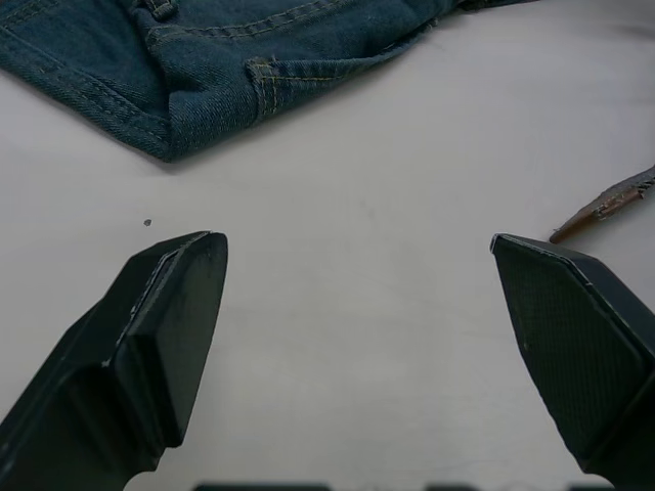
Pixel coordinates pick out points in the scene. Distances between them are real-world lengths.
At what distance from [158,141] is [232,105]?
3.5 centimetres

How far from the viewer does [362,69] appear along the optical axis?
0.718 ft

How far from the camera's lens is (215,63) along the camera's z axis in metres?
0.186

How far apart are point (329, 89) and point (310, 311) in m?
0.123

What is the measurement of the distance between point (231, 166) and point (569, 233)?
5.65 inches

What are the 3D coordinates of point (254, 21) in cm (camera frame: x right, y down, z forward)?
(-3.8, -11.7, 21.4)

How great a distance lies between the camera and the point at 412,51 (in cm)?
24.4

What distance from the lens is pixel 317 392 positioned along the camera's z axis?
0.399 ft

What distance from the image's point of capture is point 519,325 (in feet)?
0.286

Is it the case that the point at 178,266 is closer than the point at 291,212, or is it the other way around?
the point at 178,266

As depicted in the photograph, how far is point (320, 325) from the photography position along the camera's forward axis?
0.134 metres

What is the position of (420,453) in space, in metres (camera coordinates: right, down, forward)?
(0.027, 0.060, 0.115)

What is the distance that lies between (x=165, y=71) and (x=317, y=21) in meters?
0.091

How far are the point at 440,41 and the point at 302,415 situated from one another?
0.784 ft

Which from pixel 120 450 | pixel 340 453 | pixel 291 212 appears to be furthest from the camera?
pixel 291 212

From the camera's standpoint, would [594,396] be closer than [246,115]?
Yes

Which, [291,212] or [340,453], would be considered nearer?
[340,453]

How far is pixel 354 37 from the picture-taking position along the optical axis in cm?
22.6

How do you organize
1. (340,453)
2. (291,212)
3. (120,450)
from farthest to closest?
(291,212) → (340,453) → (120,450)

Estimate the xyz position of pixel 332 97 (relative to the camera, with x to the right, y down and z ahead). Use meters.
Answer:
(0.003, -0.073, 0.205)

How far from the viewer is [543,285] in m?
0.078

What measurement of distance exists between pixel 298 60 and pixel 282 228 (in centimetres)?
9.6

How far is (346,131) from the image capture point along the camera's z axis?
0.191 m
